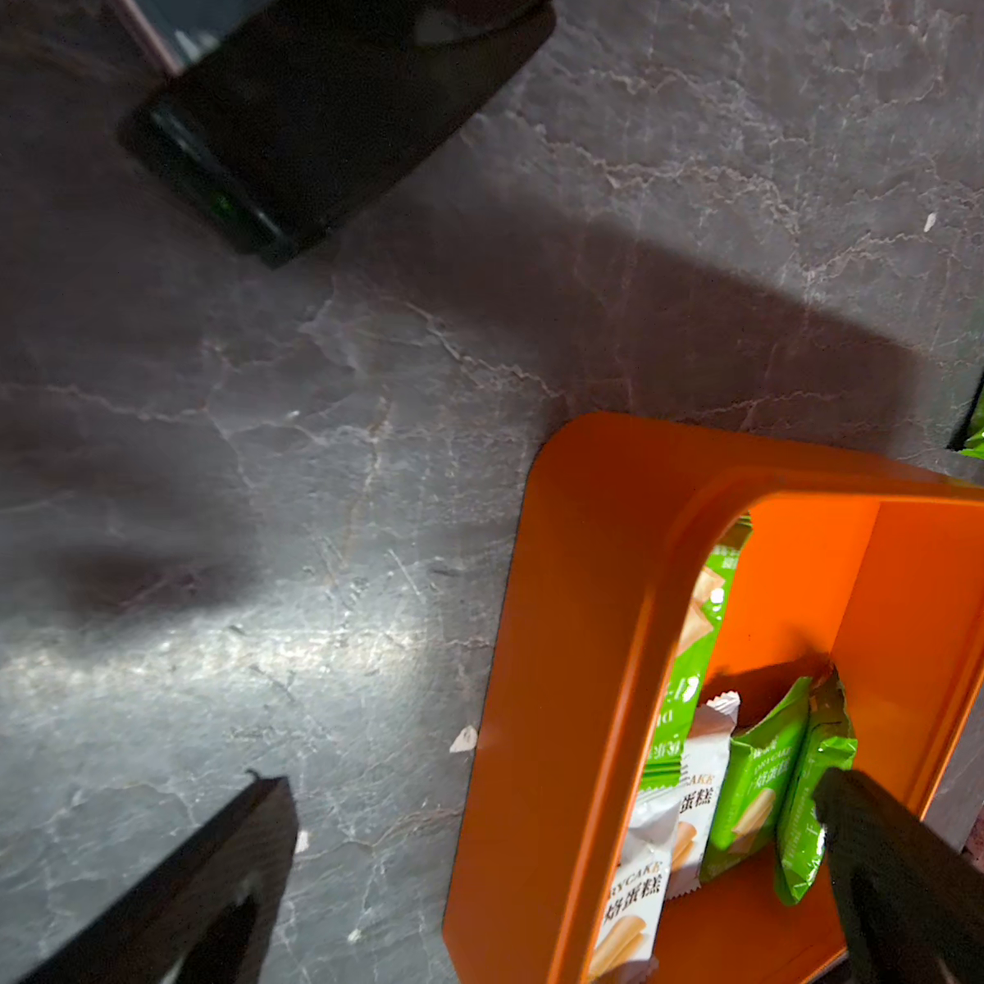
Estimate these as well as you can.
1. Which way should I jog the tool to line it up with the white packet at pixel (703, 770), left or right?
Pretty sure it's right.
2. How far left or right of the fingertips is the green packet at pixel (829, 746)?
Maybe 4.3 in right.
3. Quick check: fingertips to the green packet at pixel (829, 746), along the approach axis, how far?
About 3.7 in, forward only.
